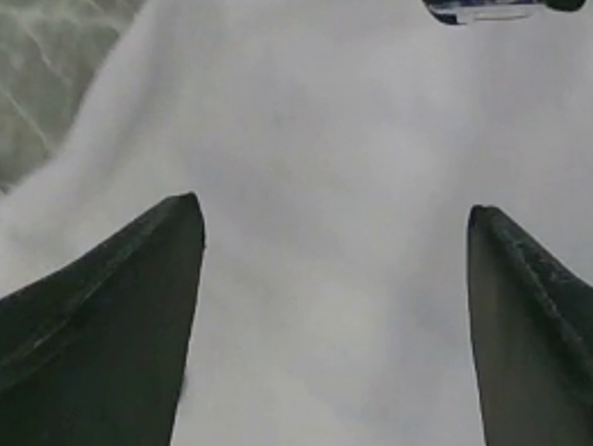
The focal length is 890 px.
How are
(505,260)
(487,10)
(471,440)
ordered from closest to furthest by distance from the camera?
(505,260) → (487,10) → (471,440)

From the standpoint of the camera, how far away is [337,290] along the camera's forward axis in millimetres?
398

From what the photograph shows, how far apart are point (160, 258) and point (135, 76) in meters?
0.32

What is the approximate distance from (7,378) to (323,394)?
1.042ft

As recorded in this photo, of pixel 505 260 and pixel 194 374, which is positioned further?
pixel 194 374

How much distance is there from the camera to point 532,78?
0.41 m

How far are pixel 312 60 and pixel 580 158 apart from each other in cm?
13.3

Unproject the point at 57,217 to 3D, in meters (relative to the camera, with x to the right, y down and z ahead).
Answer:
(-0.108, -0.003, 0.416)

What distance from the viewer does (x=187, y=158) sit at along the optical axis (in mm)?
416

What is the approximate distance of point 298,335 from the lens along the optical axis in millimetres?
396

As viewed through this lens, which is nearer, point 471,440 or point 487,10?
point 487,10

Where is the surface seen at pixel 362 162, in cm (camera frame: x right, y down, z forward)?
(3.1, -2.8, 40.7)

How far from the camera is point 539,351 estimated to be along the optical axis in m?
0.09

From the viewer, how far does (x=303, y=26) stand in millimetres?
422

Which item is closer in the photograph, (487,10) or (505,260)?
(505,260)

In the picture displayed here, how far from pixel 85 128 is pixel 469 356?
0.20 metres

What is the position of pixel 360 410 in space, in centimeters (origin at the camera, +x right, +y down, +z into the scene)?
(2.8, 7.9, 38.8)

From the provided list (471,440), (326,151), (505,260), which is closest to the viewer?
(505,260)

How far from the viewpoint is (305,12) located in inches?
16.64

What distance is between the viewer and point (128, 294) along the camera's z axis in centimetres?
11.1

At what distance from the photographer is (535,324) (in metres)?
0.09

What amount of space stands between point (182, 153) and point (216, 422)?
120mm

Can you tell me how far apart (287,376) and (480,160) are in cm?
12.8
